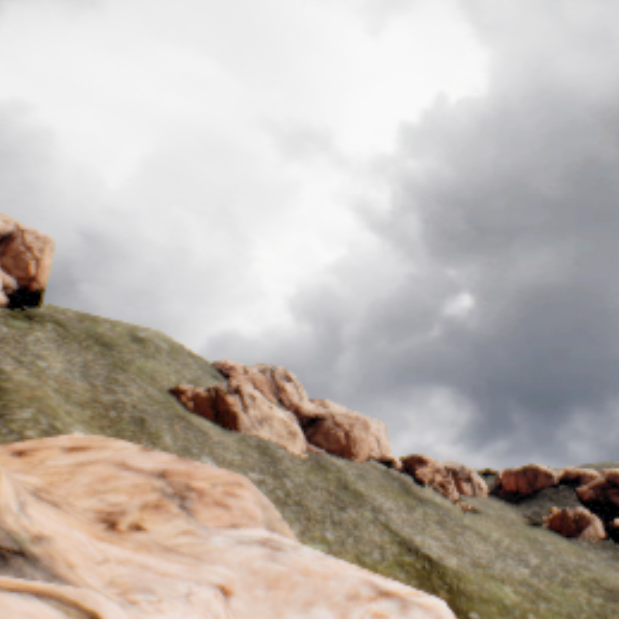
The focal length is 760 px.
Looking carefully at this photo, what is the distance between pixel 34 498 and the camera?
2104cm

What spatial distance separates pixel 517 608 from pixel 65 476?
50.4 meters

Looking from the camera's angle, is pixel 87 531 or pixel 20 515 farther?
pixel 87 531

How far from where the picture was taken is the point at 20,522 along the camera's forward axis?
18438 millimetres

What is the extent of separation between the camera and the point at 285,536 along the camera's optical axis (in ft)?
85.3

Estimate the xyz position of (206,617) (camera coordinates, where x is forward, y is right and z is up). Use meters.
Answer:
(17.89, -1.88, -6.45)

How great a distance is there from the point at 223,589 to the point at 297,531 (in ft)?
175

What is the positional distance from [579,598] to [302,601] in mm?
60503

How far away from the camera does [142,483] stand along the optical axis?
83.7 feet

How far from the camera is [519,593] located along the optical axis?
68.2m

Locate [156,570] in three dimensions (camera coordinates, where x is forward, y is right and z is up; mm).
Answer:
(19672, -3217, -5936)

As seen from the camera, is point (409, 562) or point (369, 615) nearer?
point (369, 615)

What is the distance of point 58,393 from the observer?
83539 millimetres

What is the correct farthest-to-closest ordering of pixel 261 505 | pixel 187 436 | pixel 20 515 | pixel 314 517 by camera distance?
pixel 187 436, pixel 314 517, pixel 261 505, pixel 20 515

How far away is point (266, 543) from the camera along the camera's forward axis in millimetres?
23129

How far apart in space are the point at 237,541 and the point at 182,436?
63269 millimetres

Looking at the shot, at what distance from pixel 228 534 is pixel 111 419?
201 ft

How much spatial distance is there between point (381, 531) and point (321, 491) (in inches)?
376

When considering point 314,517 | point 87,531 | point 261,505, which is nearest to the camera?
point 87,531

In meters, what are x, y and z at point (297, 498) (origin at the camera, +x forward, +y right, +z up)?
(79.07, -0.07, -18.13)

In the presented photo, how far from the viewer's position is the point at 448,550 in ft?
246

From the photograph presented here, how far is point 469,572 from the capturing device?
70178 millimetres
